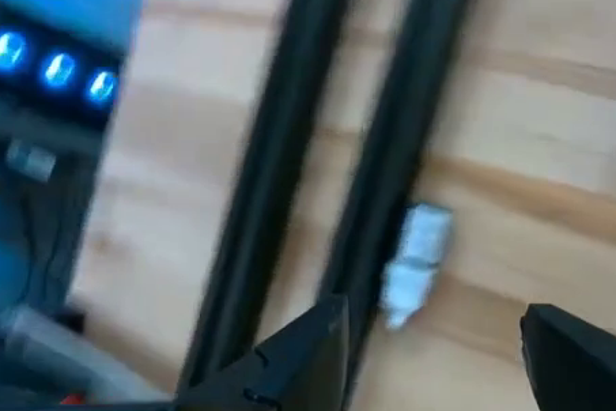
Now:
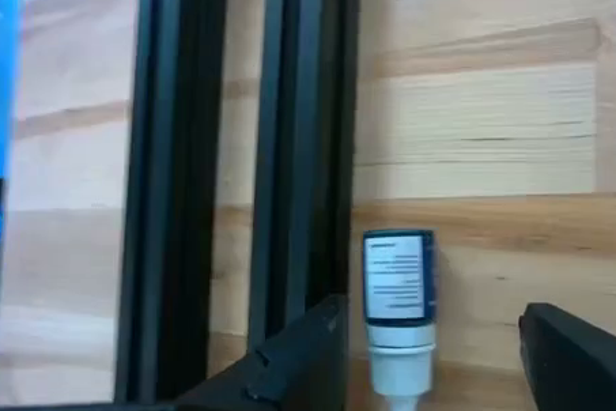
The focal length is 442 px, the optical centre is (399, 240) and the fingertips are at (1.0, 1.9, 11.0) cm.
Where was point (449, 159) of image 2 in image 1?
[507, 140]
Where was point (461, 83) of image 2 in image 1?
[533, 89]
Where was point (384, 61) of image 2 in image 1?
[483, 55]
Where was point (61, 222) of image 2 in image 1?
[182, 102]
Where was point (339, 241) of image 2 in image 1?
[413, 177]
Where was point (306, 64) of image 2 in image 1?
[431, 45]
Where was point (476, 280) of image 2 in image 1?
[497, 232]
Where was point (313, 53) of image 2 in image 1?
[439, 37]
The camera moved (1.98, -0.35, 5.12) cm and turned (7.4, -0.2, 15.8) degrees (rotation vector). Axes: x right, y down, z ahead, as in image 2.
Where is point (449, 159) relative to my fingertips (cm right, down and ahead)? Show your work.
Same point in image 1: (507, 140)
Lens distortion: small
Corrected for the turn = (507, 140) rotated by (-7.4, 0.2, -15.8) degrees = (483, 173)
Disparity in x = 483 - 449 = 34 px
Pixels from centre = 483 - 399 = 84 px
Depth = (focal length * move right - pixels from centre * move ahead) / disparity = (442 * 1.98 - 84 * 5.12) / 34 = (875.16 - 430.08) / 34 = 445.08 / 34 = 13.1 cm
Right of the camera = (x - centre x) * depth / focal length = (449 - 399) * 13.1 / 442 = 1.5 cm
Down from the camera = (y - centre y) * depth / focal length = (159 - 240) * 13.1 / 442 = -2.4 cm
Offset = (right, down, depth) - fingertips = (1.5, -2.4, 13.1) - (1.0, 1.9, 11.0) = (0.5, -4.3, 2.1) cm
Between the fingers? no
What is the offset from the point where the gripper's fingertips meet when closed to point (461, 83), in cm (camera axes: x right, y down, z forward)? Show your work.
Same point in image 1: (533, 89)
Lens distortion: small
Corrected for the turn = (533, 89) rotated by (-7.4, 0.2, -15.8) degrees = (493, 120)
Disparity in y = 120 - 83 = 37 px
Pixels from centre = 120 - 240 = -120 px
Depth = (focal length * move down - pixels from centre * move ahead) / disparity = (442 * (-0.35) - (-120) * 5.12) / 37 = (-154.7 - (-614.4)) / 37 = 459.7 / 37 = 12.4 cm
Right of the camera = (x - centre x) * depth / focal length = (461 - 399) * 12.4 / 442 = 1.7 cm
Down from the camera = (y - centre y) * depth / focal length = (83 - 240) * 12.4 / 442 = -4.4 cm
Offset = (right, down, depth) - fingertips = (1.7, -4.4, 12.4) - (1.0, 1.9, 11.0) = (0.7, -6.3, 1.4) cm
Between the fingers? no
